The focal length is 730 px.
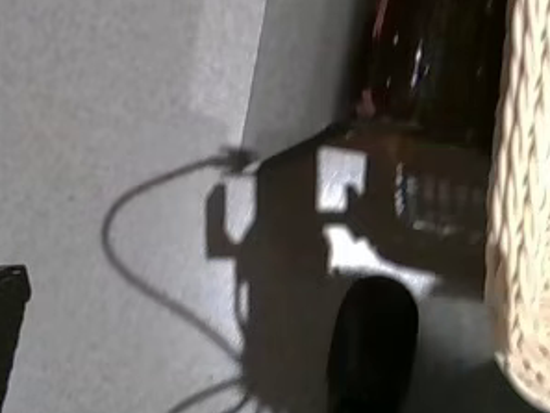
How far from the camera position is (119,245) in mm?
602

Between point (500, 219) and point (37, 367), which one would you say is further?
point (37, 367)

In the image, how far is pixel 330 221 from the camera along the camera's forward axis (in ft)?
1.971

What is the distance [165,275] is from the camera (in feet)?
1.974

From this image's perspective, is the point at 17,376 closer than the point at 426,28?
No

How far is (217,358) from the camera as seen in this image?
1.974 ft

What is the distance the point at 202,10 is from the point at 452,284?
1.000 ft

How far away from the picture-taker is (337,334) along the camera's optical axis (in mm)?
599

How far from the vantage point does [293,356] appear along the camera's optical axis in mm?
601

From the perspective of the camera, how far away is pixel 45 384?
1.975 ft

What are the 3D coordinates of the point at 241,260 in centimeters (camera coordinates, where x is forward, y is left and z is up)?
(60.1, 2.8, -4.4)

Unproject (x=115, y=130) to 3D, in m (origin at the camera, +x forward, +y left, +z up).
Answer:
(0.601, 0.132, 0.063)

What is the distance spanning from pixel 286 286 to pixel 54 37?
0.281 m

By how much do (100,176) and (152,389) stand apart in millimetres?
183

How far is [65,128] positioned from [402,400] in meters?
0.356

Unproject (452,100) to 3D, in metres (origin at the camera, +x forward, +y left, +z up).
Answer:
(0.263, -0.063, 0.038)

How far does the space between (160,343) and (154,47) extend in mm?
245

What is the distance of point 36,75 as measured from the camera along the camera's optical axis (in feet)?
1.974

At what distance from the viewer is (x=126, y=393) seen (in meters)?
0.602

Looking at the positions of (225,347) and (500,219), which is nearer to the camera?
(500,219)

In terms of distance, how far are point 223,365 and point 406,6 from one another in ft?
1.312
